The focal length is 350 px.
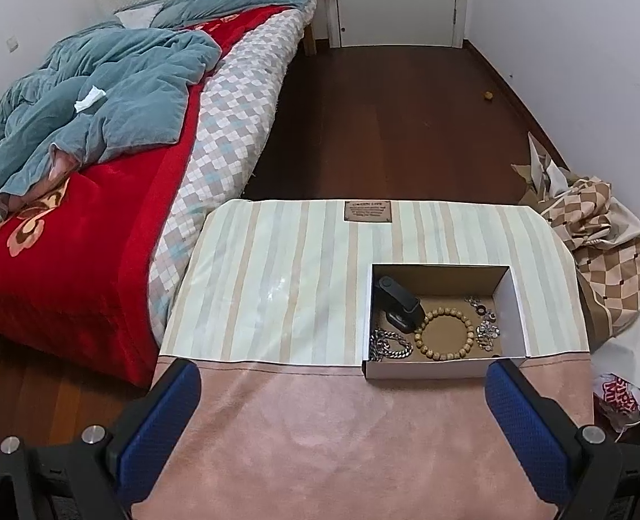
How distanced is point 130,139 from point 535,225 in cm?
80.4

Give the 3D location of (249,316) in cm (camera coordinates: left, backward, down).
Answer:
(9.6, -46.0, 7.6)

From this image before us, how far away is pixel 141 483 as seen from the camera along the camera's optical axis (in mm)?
68

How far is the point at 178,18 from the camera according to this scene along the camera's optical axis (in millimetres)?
1466

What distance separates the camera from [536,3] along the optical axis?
964mm

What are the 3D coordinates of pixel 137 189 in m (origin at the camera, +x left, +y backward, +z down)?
(0.337, -0.566, -0.130)

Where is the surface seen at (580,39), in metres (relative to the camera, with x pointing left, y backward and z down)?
(-0.915, -0.776, -0.796)

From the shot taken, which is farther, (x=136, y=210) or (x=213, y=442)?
(x=136, y=210)

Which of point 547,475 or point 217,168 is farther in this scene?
point 217,168

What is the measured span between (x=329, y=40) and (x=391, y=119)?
107.2 centimetres

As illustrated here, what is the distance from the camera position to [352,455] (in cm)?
34.2

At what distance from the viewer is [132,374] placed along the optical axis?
1.955 feet

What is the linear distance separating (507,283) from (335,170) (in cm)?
100.4

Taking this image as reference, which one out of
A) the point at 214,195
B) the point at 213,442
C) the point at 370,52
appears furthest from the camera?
the point at 370,52

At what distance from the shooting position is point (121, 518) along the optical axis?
45 mm

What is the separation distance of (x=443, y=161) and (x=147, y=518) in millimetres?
1398

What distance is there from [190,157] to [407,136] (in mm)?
1028

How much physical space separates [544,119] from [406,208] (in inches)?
47.35

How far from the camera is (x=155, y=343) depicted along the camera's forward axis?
493mm

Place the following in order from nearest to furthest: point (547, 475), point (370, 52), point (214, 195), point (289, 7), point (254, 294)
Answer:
point (547, 475), point (254, 294), point (214, 195), point (289, 7), point (370, 52)

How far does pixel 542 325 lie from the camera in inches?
15.58

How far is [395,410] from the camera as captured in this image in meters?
0.366

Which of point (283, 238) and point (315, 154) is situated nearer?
point (283, 238)
